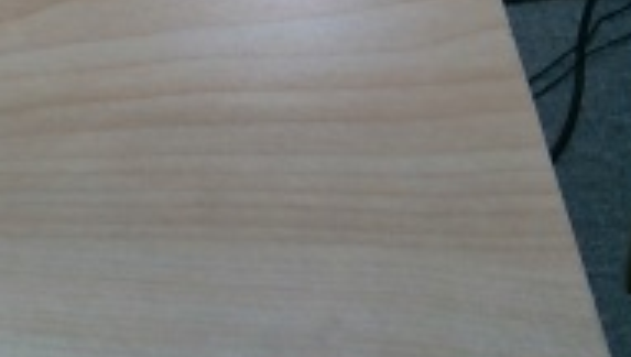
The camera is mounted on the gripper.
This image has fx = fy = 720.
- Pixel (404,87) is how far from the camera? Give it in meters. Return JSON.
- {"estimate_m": 0.177}
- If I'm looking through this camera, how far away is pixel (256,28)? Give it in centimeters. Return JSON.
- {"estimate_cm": 18.3}
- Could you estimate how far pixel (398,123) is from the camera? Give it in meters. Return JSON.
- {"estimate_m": 0.170}
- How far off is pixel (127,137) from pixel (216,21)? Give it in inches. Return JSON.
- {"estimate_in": 1.7}
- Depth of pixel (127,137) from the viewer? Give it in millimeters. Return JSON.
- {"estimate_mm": 159}
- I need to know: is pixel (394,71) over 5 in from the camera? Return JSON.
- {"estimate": true}
